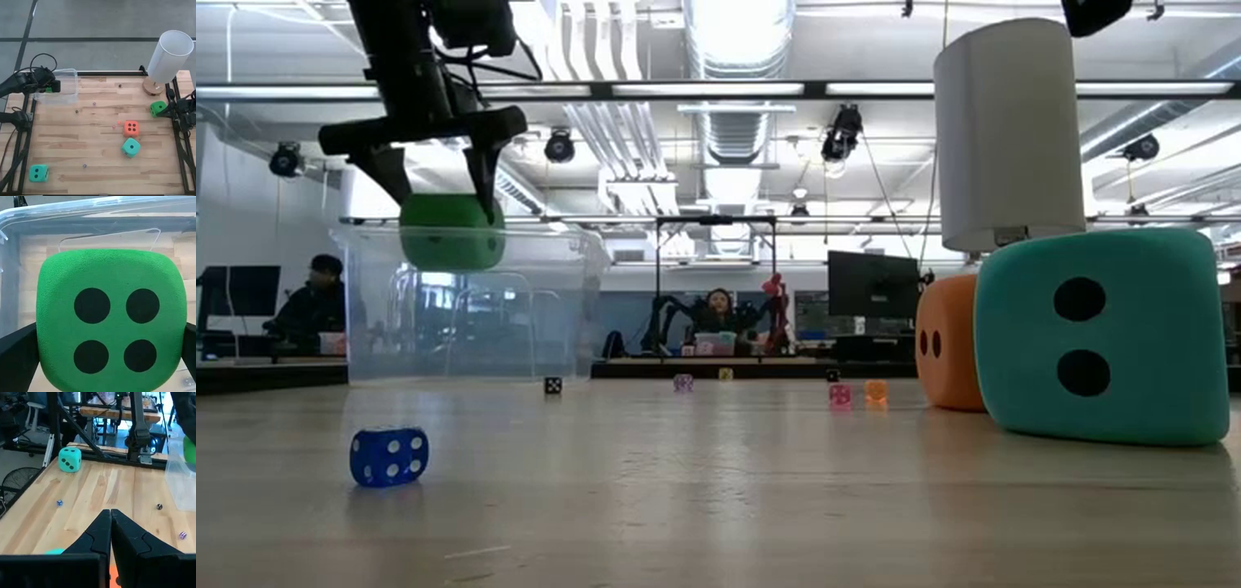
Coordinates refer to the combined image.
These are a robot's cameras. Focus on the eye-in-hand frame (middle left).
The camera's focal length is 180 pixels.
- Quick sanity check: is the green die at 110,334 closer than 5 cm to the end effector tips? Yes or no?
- Yes.
